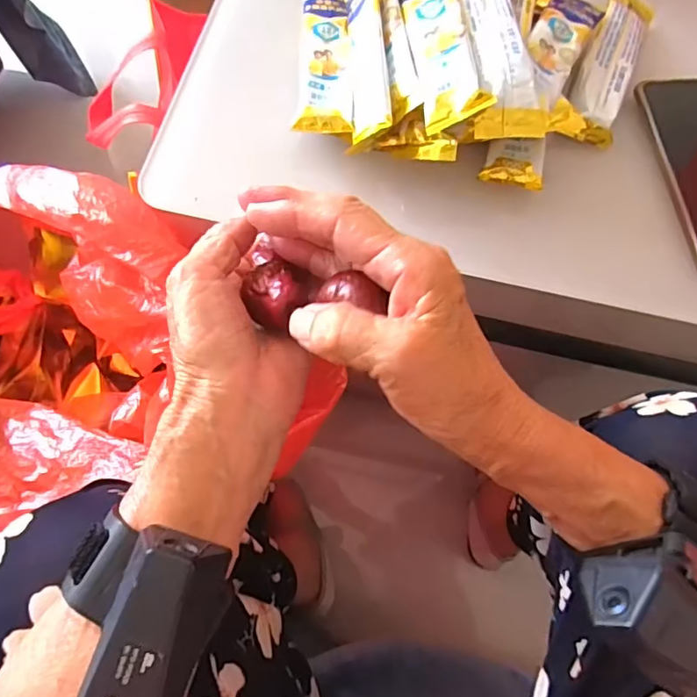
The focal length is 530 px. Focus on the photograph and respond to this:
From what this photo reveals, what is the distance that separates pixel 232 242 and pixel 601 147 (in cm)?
29.7

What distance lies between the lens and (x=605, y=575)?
0.665 feet

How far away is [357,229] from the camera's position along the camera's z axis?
21.8 centimetres

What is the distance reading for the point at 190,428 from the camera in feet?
0.741

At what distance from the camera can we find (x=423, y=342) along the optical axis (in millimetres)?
204

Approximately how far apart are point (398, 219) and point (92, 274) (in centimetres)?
23.7

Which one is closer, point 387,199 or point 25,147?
point 387,199

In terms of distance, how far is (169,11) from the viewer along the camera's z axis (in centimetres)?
57.8

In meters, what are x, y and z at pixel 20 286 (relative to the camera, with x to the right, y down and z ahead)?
(-0.399, -0.076, 0.646)

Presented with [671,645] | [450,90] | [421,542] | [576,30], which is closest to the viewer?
[671,645]

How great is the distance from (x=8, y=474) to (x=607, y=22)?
1.948ft

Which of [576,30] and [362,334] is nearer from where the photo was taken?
[362,334]

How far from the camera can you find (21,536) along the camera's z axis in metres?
0.269

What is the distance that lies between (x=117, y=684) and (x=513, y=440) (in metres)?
0.166

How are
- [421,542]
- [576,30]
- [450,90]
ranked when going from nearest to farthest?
[450,90] < [576,30] < [421,542]

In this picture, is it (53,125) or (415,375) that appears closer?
(415,375)

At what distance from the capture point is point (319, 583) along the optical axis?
634 mm

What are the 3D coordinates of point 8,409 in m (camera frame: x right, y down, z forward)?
(-0.290, 0.052, 0.456)

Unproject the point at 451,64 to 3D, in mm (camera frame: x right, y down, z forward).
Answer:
(65, -180, 331)

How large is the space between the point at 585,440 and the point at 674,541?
0.158ft

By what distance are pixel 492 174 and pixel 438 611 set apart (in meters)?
1.106

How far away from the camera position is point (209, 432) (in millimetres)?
226

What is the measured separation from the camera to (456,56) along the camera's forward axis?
0.332 m
